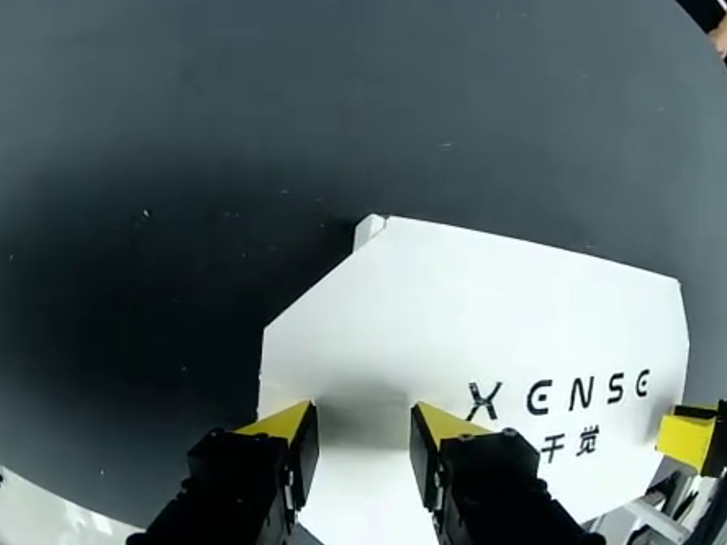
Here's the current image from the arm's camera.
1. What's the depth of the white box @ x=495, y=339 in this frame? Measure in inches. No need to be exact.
5 in
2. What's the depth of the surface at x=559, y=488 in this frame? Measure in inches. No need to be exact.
5 in
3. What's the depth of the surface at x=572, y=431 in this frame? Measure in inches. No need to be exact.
5 in
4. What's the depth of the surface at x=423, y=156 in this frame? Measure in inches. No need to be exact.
6 in
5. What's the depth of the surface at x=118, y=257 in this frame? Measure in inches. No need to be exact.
5 in
